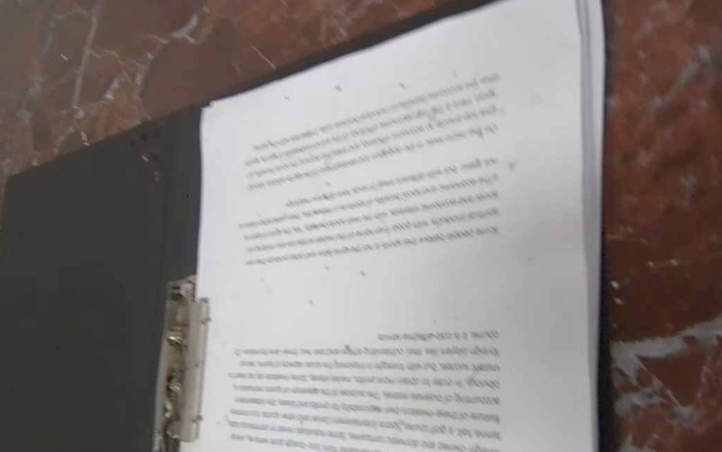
Quick one: the files at column 399, row 300 or the metal spine clip at column 181, row 365, which is farther out from the camera? Answer in a sentence.
Answer: I'd go with the metal spine clip.
If you measured from the camera, would the spot at pixel column 532, row 180 or the spot at pixel column 66, row 271 be closer? Answer in a sentence.
Answer: I'd say the spot at pixel column 532, row 180.
Depth-wise, the spot at pixel column 329, row 285 or the opened folder at column 73, row 335: which comes first? Answer in a sentence.
Answer: The spot at pixel column 329, row 285 is in front.
For this image, is the camera closer to the spot at pixel column 394, row 227 or not, when compared with the spot at pixel column 262, row 280?
Answer: yep
